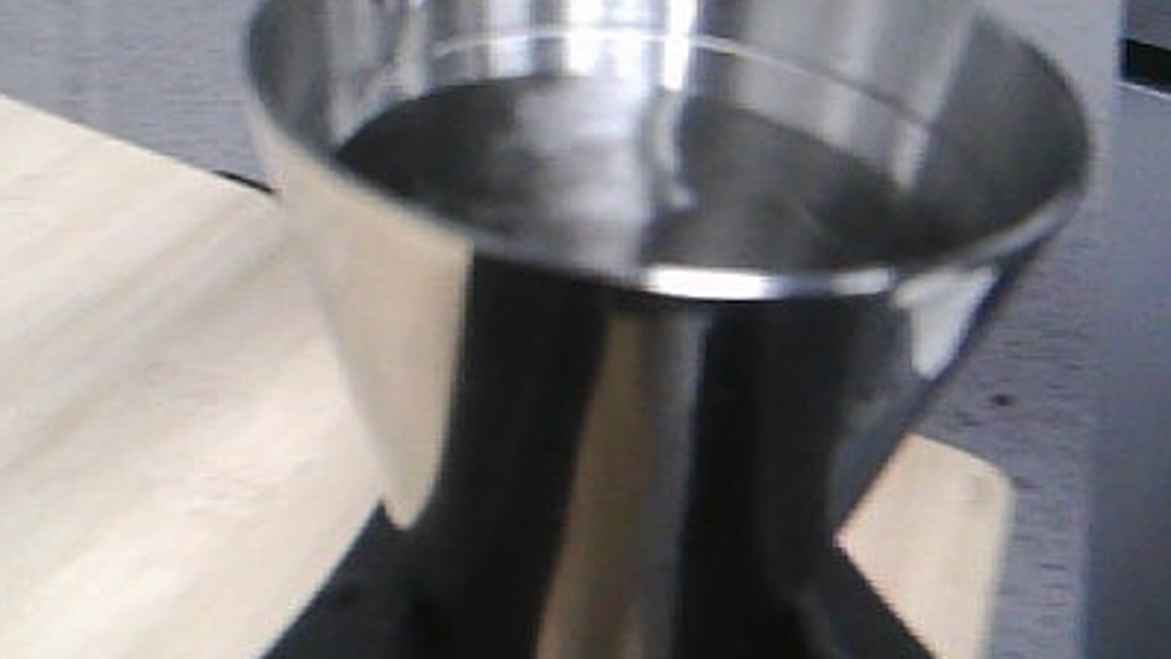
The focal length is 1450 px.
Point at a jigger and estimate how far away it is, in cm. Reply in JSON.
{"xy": [663, 195], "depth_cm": 9.8}
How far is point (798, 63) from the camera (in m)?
0.10
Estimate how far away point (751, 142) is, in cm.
9.8
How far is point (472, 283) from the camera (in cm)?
6.3
